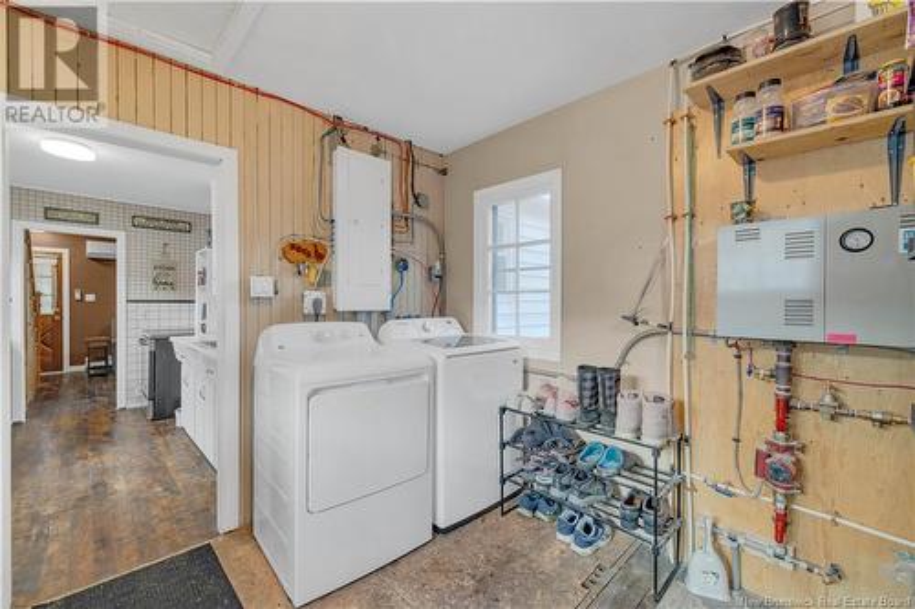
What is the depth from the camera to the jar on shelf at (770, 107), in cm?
151.0
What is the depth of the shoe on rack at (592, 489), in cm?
204.7
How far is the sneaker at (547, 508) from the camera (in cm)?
226.0
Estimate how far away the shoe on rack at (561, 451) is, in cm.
221.3
